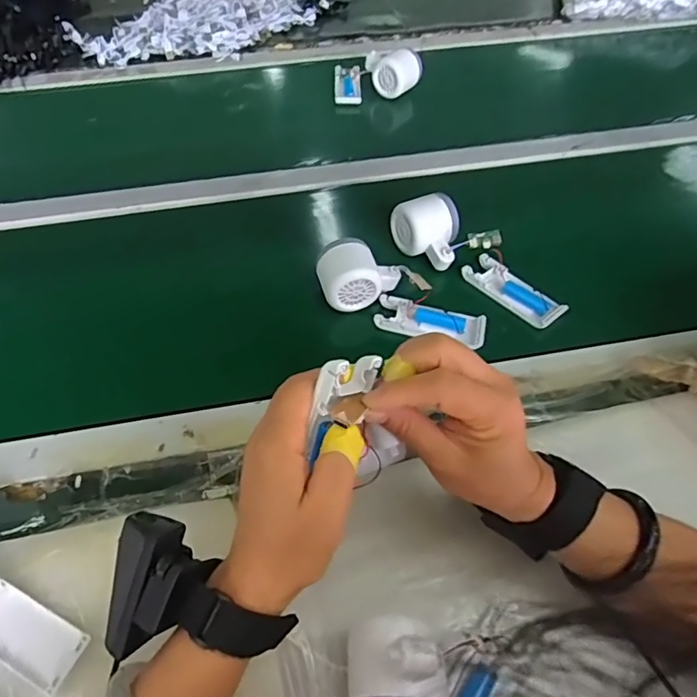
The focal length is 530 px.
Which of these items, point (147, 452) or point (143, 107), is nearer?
point (147, 452)

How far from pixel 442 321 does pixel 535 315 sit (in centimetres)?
9.7

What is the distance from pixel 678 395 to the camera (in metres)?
0.501

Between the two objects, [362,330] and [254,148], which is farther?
[254,148]

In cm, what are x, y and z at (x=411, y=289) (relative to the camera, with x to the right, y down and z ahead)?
(5.9, -6.0, 55.2)

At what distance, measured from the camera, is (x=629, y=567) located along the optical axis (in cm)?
34.7

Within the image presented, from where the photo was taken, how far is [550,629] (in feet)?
1.230

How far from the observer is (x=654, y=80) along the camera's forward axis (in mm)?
1501

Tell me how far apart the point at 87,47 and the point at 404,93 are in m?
0.539

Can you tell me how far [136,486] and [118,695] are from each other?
0.181 m

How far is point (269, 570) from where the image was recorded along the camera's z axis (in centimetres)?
26.8

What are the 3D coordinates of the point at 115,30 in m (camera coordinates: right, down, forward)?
(-0.405, -0.547, 0.865)

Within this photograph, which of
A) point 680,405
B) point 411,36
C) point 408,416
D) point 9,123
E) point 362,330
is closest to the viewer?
point 408,416

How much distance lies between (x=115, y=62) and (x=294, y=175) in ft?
1.403

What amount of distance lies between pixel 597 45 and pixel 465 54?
28.3 centimetres

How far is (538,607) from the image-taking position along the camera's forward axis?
37.9 cm

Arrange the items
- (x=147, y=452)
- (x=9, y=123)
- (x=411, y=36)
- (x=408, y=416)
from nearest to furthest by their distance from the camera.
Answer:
(x=408, y=416) < (x=147, y=452) < (x=9, y=123) < (x=411, y=36)

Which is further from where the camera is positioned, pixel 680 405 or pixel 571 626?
pixel 680 405

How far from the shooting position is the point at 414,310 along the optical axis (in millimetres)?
547

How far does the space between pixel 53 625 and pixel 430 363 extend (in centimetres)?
30.0

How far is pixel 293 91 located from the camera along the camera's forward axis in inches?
30.87

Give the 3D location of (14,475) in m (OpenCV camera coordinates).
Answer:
(-0.276, 0.104, 0.403)

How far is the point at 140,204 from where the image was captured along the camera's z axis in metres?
0.645
